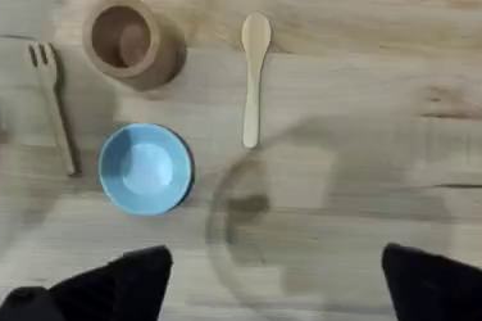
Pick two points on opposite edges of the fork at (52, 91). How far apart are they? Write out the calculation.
Real size ≈ 11.0 cm
Edges: (36, 43), (78, 168)
Apparent size = √((78 - 36)² + (168 - 43)²) = 132 px
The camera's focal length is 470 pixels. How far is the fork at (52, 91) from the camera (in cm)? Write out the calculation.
Distance from the camera = focal length · real size / apparent size = 470 · 11.0 / 132 = 39.2 cm
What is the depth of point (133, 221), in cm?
41.8
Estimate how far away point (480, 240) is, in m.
0.421
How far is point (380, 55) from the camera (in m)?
0.400
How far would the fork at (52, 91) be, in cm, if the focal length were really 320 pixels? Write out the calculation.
Distance from the camera = focal length · real size / apparent size = 320 · 11.0 / 132 = 26.7 cm
